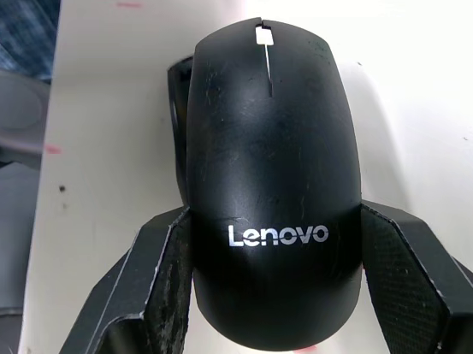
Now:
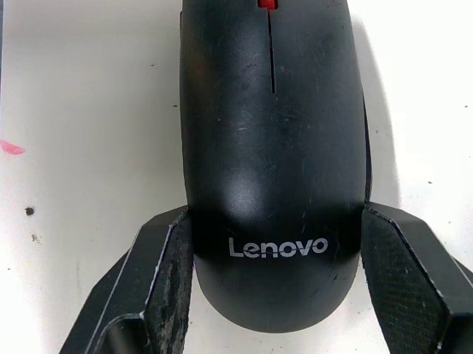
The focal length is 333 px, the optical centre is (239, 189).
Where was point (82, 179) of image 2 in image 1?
[102, 166]
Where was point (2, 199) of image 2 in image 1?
[43, 182]
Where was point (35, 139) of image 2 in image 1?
[70, 143]
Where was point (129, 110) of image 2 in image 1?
[136, 122]
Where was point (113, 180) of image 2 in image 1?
[124, 165]
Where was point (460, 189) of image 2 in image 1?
hidden
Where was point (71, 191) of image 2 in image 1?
[94, 174]
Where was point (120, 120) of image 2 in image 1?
[130, 128]
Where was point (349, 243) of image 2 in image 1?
on the gripper
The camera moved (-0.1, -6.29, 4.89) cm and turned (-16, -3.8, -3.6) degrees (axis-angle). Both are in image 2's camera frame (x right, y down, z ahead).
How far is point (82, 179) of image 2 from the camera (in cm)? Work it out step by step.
Match in image 1: (102, 166)
Lens distortion: small
Corrected for the turn = (102, 166) rotated by (16, 3.8, 3.6) degrees = (124, 62)
Disparity in y = 62 - 179 = -117 px
Pixels from centre = 62 - 189 = -127 px
Depth = (focal length × move down - pixels from centre × move ahead) / disparity = (333 × (-6.29) - (-127) × 4.89) / (-117) = (-2094.57 - (-621.03)) / (-117) = -1473.54 / (-117) = 12.6 cm
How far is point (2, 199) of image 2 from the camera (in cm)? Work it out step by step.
Match in image 1: (43, 182)
Lens distortion: small
Corrected for the turn = (43, 182) rotated by (16, 3.8, 3.6) degrees = (67, 76)
Disparity in y = 76 - 199 = -123 px
Pixels from centre = 76 - 189 = -113 px
Depth = (focal length × move down - pixels from centre × move ahead) / disparity = (333 × (-6.29) - (-113) × 4.89) / (-123) = (-2094.57 - (-552.57)) / (-123) = -1542 / (-123) = 12.5 cm
